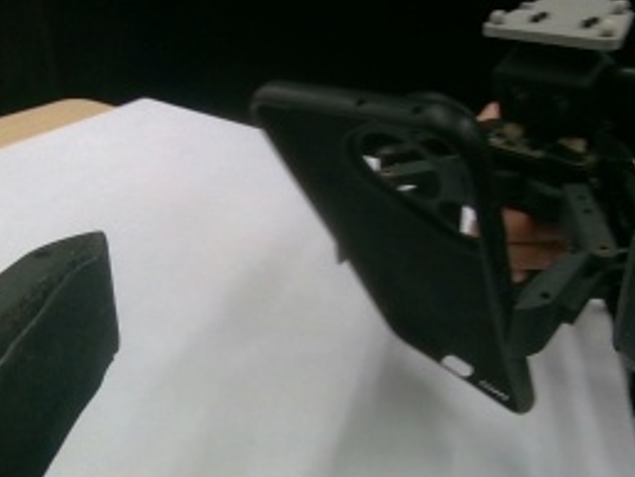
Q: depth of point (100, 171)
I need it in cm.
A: 44.2 cm
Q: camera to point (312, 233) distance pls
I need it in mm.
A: 405 mm
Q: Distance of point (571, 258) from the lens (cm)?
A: 18.9 cm
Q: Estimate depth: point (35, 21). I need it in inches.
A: 50.9 in
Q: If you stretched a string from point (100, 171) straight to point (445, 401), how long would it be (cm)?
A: 32.7 cm
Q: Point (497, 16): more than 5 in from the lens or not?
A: yes
